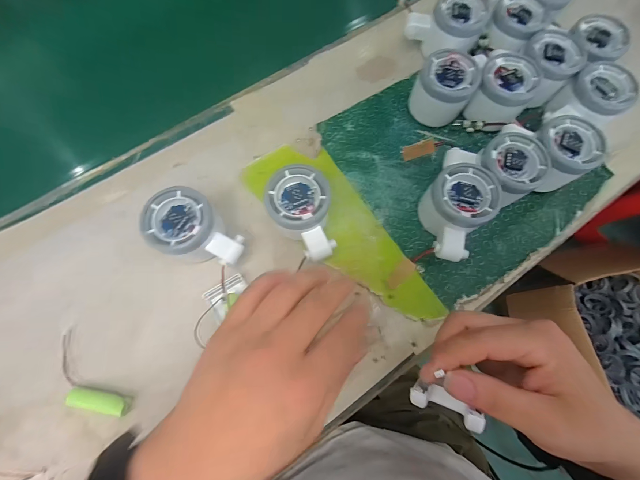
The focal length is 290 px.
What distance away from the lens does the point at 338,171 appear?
0.307m

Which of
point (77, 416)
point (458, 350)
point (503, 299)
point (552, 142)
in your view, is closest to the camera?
point (458, 350)

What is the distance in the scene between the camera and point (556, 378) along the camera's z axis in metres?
0.149

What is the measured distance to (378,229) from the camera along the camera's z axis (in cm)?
29.2

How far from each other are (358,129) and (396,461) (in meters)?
0.352

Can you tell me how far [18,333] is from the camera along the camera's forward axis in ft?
0.857

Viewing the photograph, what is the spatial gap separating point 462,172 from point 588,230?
1.196 m

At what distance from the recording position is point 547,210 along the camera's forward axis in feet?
0.984

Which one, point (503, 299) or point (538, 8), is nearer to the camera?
point (538, 8)

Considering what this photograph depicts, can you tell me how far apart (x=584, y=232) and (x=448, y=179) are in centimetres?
122.5

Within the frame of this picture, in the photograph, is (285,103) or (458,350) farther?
(285,103)

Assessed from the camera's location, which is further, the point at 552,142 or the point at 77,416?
the point at 552,142

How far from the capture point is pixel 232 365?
140mm

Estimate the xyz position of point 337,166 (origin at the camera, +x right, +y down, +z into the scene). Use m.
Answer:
(0.018, -0.080, 0.310)

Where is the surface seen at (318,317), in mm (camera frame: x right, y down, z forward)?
(-1, 42, 154)

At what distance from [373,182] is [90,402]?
0.324m

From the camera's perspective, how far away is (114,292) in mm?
270

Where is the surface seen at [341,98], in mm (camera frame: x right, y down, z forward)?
(25, -164, 332)

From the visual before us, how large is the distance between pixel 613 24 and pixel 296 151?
37.5cm

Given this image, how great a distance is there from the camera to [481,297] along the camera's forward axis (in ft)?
0.887

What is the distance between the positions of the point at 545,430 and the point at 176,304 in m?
0.280

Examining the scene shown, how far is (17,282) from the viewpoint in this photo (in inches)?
10.67

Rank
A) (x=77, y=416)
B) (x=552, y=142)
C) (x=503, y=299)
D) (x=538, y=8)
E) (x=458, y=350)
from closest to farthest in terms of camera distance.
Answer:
(x=458, y=350), (x=77, y=416), (x=552, y=142), (x=538, y=8), (x=503, y=299)
